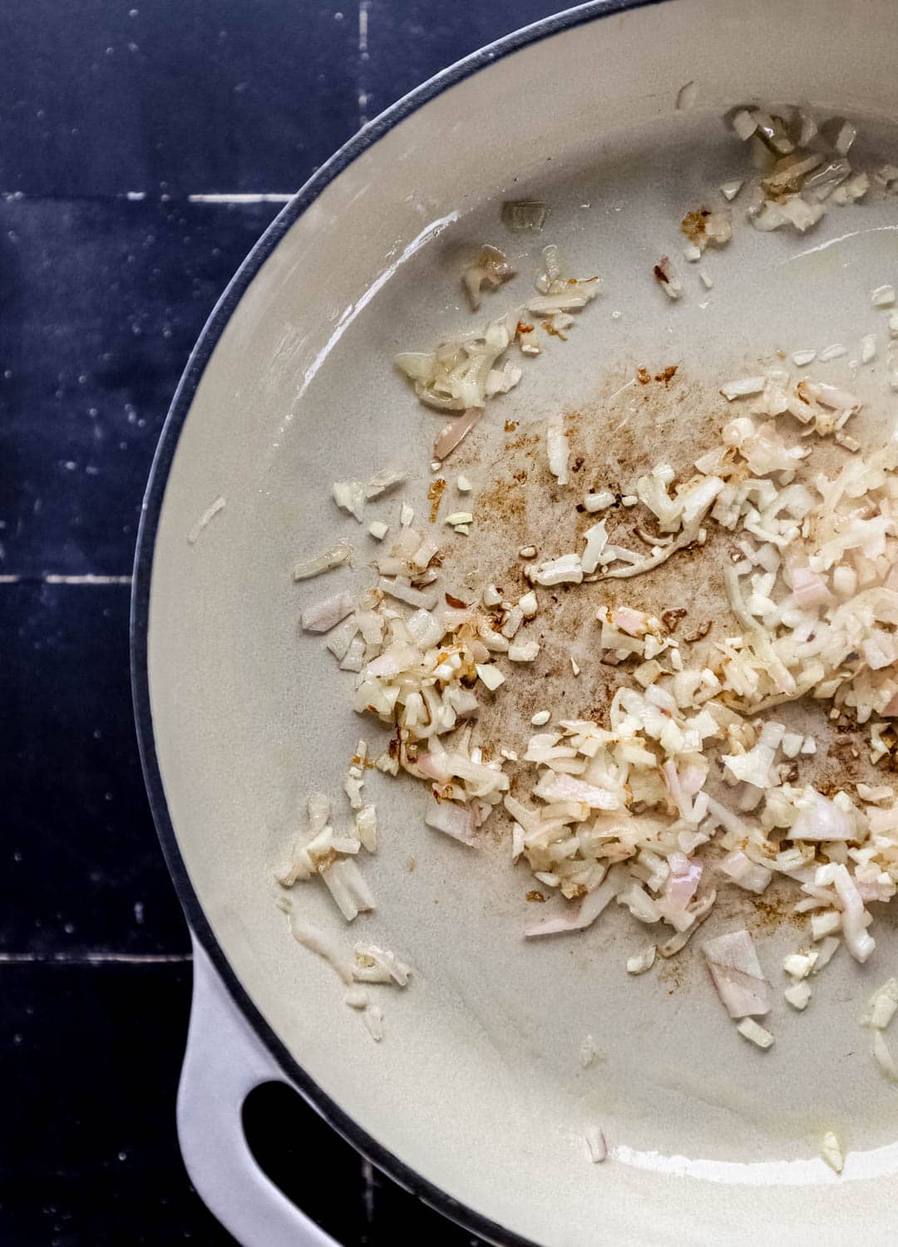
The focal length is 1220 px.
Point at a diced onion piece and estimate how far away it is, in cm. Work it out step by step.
Pixel: (737, 974)
Edges: (721, 935), (755, 1015)
Size in the image = sqrt((755 - 721)^2 + (1015 - 935)^2) = 87 px
Real size: about 2.2 cm
Distance = focal length * real size / size in the image = 1220 * 2.2 / 87 = 30.9 cm
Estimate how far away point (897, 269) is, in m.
0.317
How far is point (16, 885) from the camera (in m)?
0.339
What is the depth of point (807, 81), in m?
0.317
